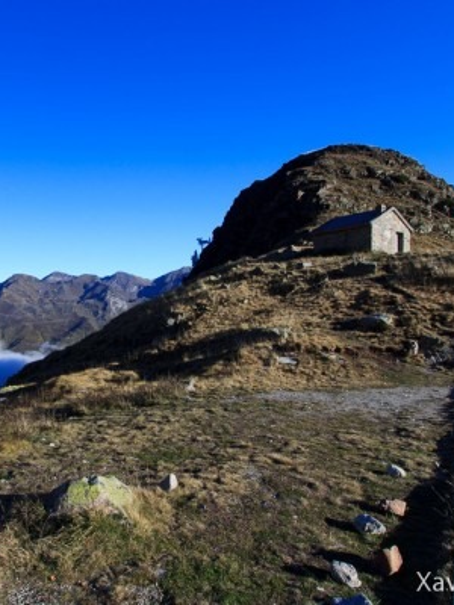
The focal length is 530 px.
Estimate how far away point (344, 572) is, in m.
5.807
